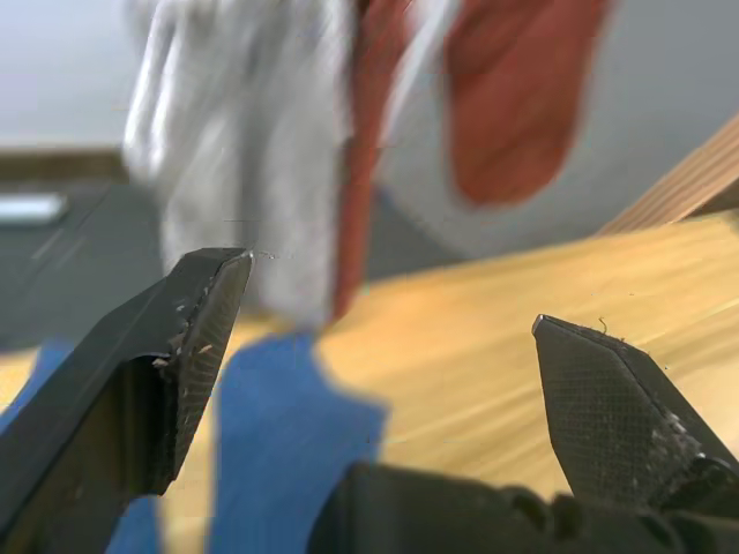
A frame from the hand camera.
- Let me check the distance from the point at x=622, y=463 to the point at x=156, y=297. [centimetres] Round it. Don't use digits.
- Eight centimetres.
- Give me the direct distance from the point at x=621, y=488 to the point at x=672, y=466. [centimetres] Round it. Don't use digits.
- One centimetre.
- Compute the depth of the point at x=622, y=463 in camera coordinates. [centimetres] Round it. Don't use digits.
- Seven centimetres.
